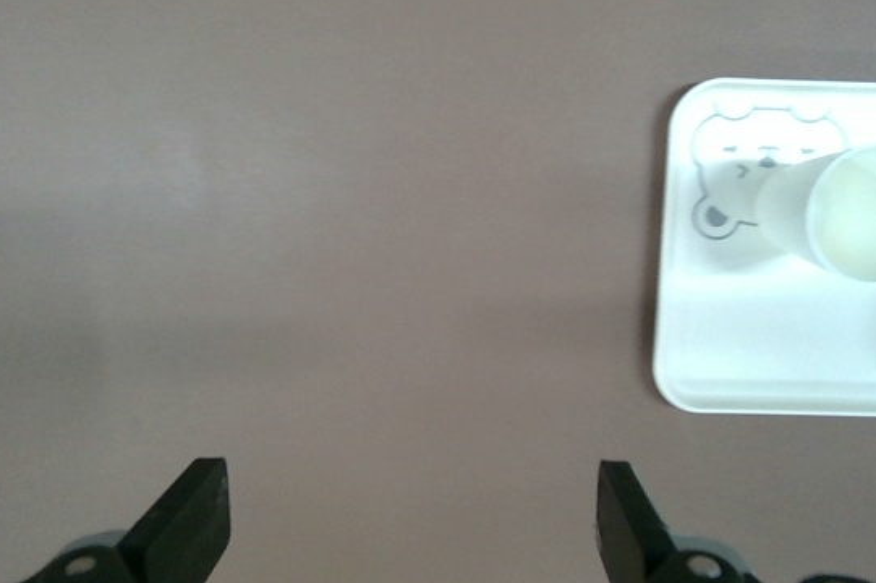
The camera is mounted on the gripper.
For the cream bear tray seen at (765, 331) to line up with the gripper, a person would need to move it in this view to the left.
The answer for where the cup is vertically in the image relative to the cream bear tray seen at (765, 331) is up.
Direction to move the gripper sideways, toward the cup: right.
